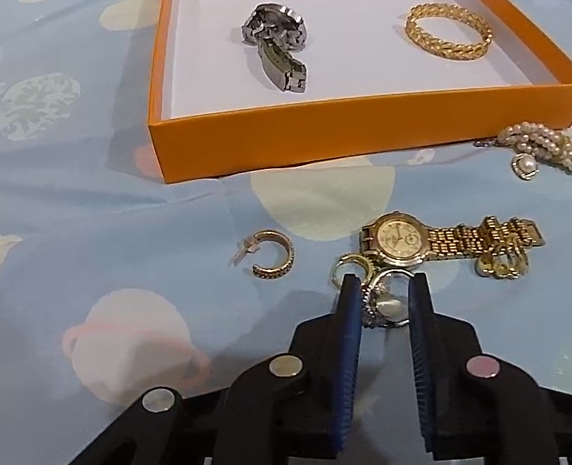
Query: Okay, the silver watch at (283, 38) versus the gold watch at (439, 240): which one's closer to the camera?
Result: gold watch
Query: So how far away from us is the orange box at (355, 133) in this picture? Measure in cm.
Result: 15.7
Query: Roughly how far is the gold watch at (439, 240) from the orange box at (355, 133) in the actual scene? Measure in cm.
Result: 5.2
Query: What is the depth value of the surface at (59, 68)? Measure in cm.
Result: 20.2
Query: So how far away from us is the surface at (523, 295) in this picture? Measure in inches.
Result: 5.3
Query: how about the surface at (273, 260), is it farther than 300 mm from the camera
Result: no
